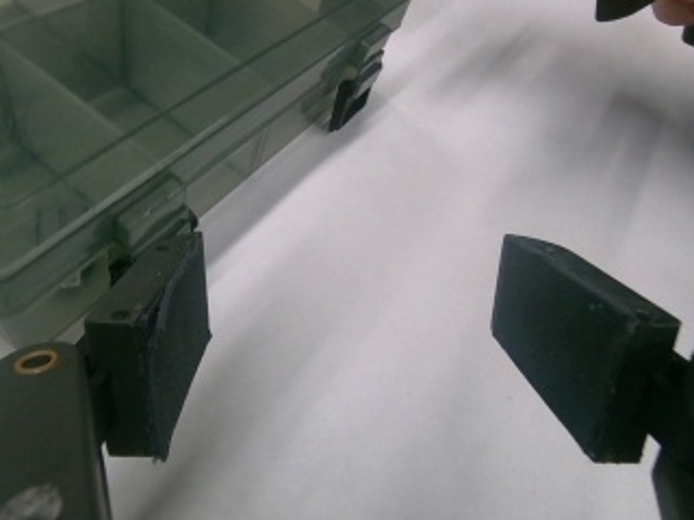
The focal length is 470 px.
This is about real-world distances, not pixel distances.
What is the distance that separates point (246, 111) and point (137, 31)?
6.1 cm

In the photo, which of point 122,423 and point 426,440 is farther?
point 426,440

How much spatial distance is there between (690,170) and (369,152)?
211 mm

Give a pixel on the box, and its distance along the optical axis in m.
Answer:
(61,131), 0.128 m

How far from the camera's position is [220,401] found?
5.10 inches

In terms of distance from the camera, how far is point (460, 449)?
0.149 metres

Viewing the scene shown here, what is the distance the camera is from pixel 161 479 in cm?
11.4

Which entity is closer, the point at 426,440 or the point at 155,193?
the point at 155,193

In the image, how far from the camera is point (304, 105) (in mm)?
172

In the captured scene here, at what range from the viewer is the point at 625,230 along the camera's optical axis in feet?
0.793

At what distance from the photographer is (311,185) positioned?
0.609 feet

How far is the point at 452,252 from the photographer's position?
0.193m

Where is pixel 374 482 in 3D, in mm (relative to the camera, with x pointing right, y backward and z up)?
(7, -134, -63)

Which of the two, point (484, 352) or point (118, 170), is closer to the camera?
point (118, 170)

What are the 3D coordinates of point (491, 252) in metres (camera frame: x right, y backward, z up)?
(0.059, -0.201, 0.003)

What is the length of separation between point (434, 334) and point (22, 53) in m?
0.158

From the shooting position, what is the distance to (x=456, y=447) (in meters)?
0.149

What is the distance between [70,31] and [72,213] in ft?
0.188
